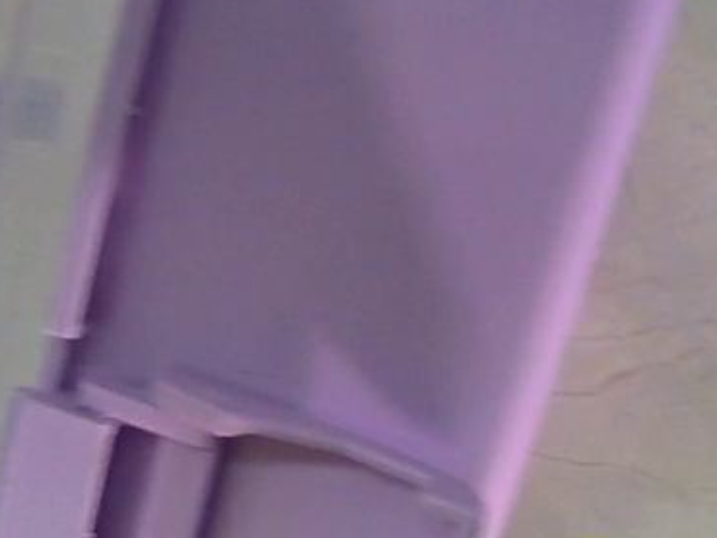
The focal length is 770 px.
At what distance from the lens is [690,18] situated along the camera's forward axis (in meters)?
0.224

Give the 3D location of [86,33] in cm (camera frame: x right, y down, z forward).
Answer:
(-11.6, -10.0, 31.6)

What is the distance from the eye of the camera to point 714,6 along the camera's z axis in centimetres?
22.2

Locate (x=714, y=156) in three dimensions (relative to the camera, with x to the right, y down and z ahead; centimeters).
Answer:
(9.5, -3.0, 22.1)

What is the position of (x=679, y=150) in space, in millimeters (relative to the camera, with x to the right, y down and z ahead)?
(88, -33, 224)

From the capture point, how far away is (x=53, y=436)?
4.42 inches

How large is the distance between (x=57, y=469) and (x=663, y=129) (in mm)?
187

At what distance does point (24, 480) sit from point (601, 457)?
0.169 meters

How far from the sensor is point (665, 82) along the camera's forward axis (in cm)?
22.6

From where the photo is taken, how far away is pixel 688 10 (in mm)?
225

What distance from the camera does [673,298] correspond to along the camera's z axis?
0.732ft

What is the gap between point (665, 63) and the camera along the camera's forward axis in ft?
0.742

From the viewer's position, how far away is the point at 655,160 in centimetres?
22.7

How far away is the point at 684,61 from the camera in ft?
0.736
